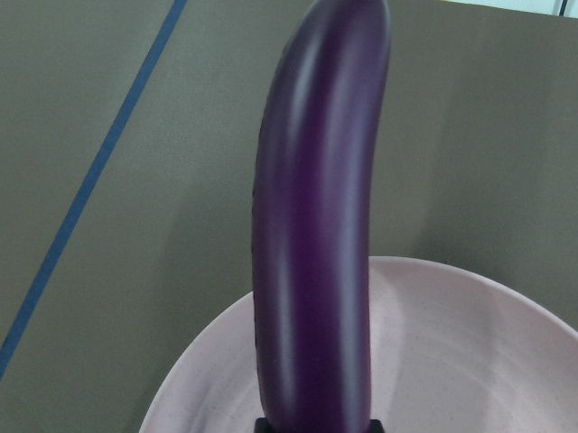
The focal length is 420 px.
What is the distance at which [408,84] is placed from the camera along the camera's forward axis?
0.845 ft

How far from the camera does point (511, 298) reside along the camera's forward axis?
0.600ft

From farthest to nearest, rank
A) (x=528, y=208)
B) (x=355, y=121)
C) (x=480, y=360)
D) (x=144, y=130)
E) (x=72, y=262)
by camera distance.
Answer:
(x=144, y=130) → (x=72, y=262) → (x=528, y=208) → (x=480, y=360) → (x=355, y=121)

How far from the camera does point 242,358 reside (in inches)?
8.25

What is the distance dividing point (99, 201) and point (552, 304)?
0.879 feet

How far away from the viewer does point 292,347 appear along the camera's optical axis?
0.335ft

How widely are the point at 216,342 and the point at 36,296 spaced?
13.6 centimetres

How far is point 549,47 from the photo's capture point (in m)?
0.25

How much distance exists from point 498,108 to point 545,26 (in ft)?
0.21

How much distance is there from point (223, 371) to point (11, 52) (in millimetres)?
309

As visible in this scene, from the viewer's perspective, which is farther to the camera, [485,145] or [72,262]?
[72,262]

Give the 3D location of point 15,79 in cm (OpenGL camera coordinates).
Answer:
(-21.2, 10.8, -32.4)

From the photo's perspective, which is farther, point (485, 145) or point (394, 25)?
point (394, 25)

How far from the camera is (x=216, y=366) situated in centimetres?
20.7

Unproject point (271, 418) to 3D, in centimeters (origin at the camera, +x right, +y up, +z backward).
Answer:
(-0.5, -5.2, -11.0)

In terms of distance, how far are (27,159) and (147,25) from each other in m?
0.13

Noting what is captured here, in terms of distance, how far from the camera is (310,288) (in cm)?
9.9

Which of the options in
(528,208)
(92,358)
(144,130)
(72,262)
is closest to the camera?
(528,208)

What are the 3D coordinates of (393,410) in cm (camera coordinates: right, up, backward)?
(5.0, -9.2, -20.2)

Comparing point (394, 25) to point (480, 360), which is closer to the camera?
point (480, 360)

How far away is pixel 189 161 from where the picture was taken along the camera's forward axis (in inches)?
10.67

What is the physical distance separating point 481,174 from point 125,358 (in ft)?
0.74

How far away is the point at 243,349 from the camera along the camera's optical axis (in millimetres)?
209
